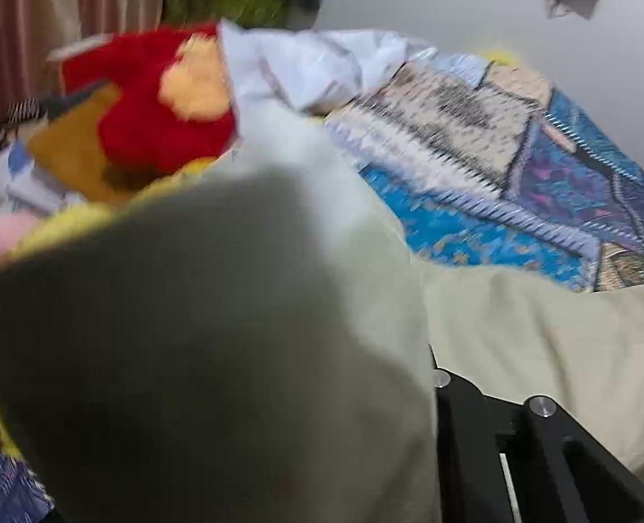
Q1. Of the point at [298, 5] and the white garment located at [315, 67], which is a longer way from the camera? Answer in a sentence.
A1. Seen from the camera, of the point at [298, 5] and the white garment located at [315, 67] the further one is the point at [298, 5].

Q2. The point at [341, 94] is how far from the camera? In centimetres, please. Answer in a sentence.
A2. The depth of the point at [341, 94] is 45.0cm.

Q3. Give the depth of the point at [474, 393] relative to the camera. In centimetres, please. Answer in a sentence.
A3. In this image, the depth of the point at [474, 393] is roughly 7.5cm.

